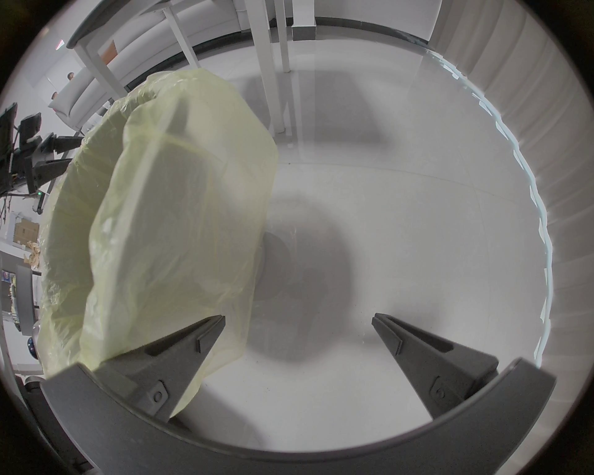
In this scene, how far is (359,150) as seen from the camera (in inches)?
12.21

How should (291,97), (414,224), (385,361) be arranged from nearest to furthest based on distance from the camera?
(385,361), (414,224), (291,97)

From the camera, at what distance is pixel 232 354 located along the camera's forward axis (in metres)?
0.233

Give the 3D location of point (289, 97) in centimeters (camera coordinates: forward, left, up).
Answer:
(37.3, 2.0, 40.8)

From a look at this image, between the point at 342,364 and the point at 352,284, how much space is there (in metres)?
0.139

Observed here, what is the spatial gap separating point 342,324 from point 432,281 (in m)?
0.190

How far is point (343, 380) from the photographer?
8.34 inches

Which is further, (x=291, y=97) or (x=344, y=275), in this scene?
(x=291, y=97)

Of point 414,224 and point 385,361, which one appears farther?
point 414,224

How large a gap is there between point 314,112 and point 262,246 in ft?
1.184

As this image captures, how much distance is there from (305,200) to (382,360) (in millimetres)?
318

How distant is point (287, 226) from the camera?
0.281 meters

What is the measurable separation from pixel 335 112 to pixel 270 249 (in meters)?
0.381

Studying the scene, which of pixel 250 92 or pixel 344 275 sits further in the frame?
pixel 250 92

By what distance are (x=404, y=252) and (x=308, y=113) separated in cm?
39.1

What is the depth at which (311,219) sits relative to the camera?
280 mm

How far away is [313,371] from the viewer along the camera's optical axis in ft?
0.722

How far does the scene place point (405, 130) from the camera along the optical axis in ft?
1.060

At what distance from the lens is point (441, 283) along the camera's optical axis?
0.235 metres

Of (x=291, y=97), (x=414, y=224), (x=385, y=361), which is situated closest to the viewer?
(x=385, y=361)

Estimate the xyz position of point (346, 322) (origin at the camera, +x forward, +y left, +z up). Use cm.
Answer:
(23.7, -8.1, -13.7)

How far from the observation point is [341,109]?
348 mm

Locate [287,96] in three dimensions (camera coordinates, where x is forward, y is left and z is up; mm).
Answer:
(376, 26, 417)
